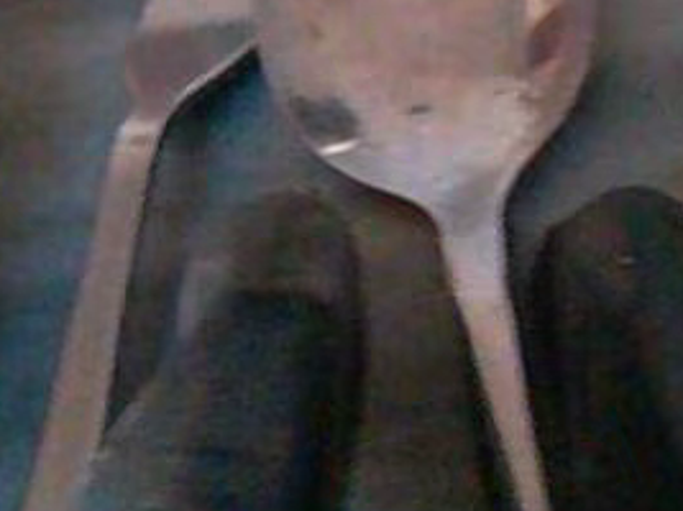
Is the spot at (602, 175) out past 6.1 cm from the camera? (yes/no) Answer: Yes.
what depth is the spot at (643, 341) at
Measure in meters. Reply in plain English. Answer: The spot at (643, 341) lies at roughly 0.079 m from the camera.
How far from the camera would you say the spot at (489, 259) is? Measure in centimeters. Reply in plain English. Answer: The distance between the lens and the spot at (489, 259) is 10.3 cm.
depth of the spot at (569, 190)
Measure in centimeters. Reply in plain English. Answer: From the viewpoint of this photo, the spot at (569, 190) is 10.2 cm away.
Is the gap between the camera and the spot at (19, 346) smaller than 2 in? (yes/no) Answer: No.
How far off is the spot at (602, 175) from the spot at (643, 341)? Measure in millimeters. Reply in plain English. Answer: As the crow flies, the spot at (643, 341) to the spot at (602, 175) is 26 mm.
